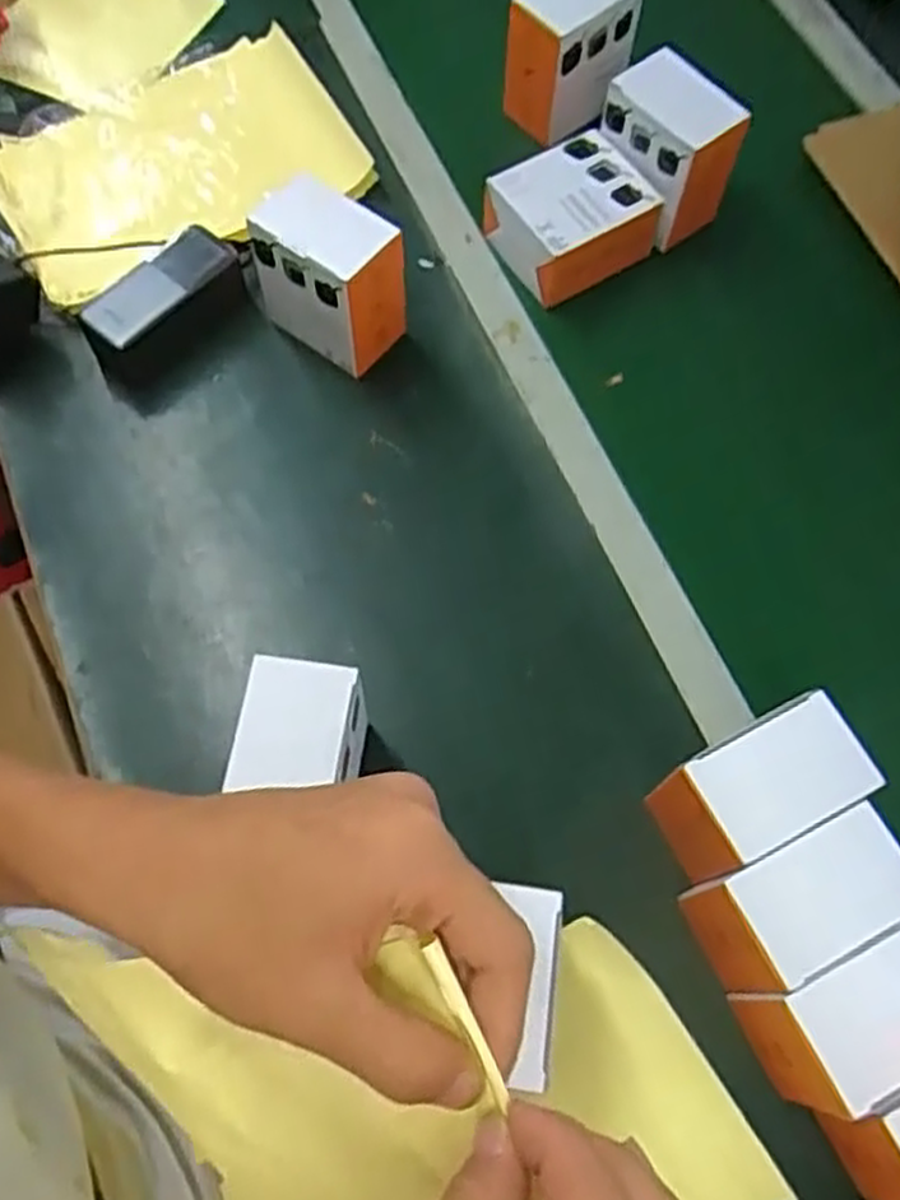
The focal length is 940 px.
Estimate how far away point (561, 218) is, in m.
0.755
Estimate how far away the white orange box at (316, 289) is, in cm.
72.2
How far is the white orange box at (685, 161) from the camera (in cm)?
77.1
